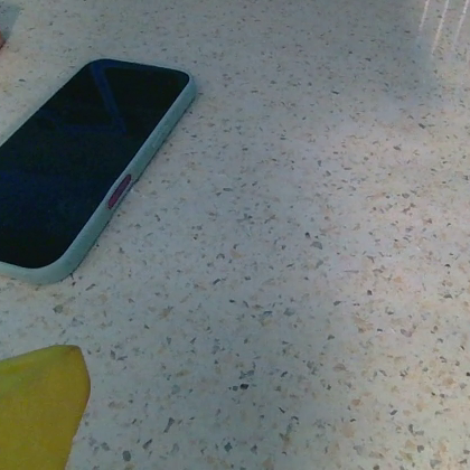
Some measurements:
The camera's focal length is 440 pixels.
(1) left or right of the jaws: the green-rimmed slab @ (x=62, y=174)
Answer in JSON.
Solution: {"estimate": "left"}
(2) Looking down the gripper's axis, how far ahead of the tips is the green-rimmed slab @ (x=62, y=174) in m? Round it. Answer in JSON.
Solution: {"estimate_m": 0.13}
